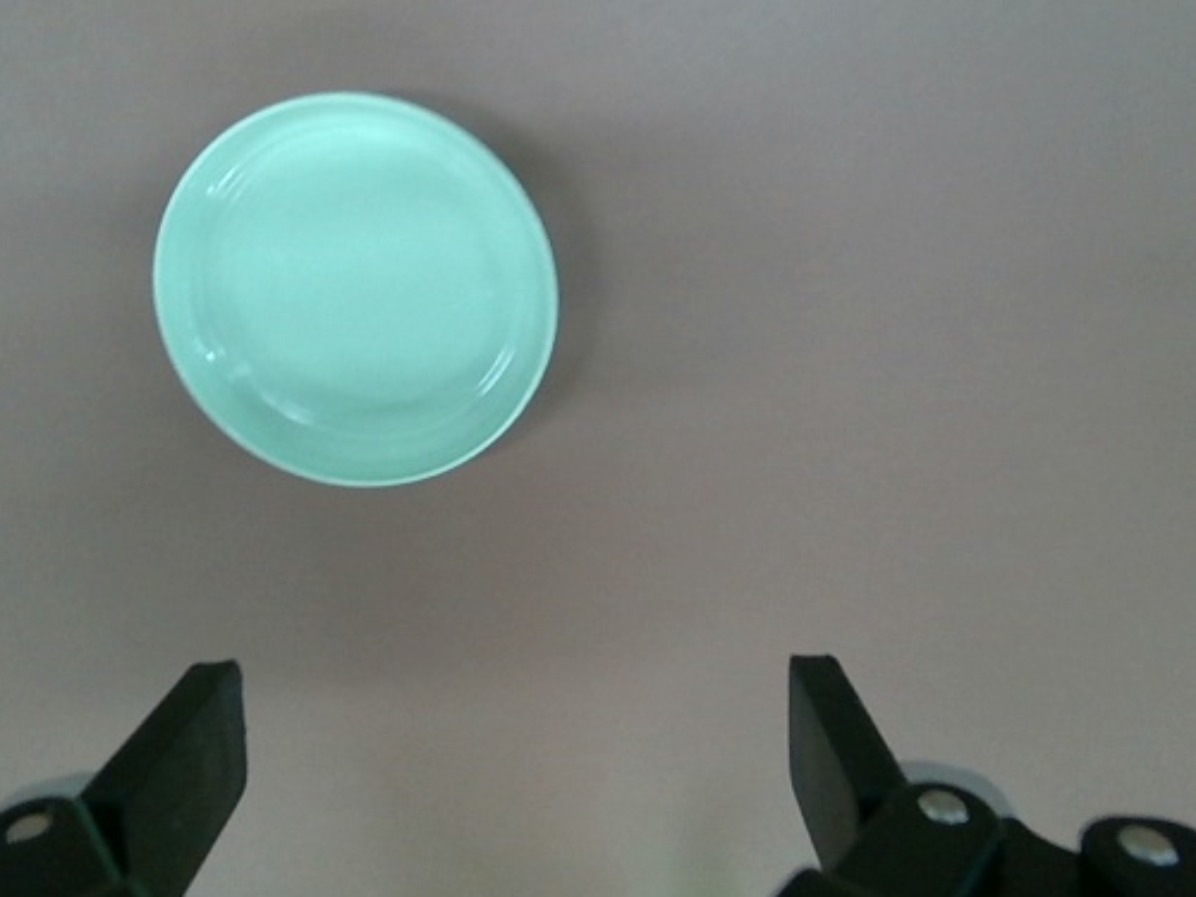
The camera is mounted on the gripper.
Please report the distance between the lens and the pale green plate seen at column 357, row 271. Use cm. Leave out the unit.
47.3

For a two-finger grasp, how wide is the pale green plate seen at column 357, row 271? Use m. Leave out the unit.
0.198

